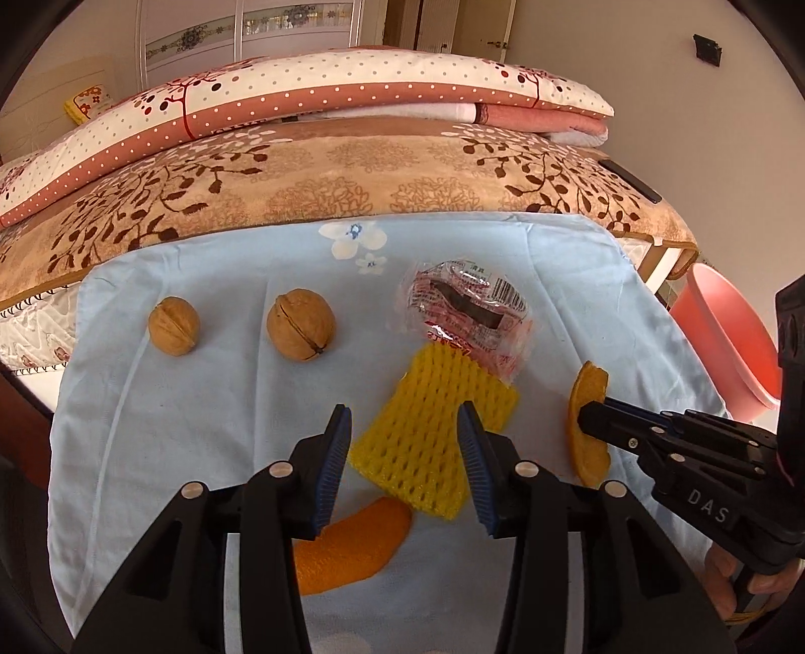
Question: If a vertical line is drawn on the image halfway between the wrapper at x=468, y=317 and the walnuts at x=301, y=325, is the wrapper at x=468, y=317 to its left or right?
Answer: right

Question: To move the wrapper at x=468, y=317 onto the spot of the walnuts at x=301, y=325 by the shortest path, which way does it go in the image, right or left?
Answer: left

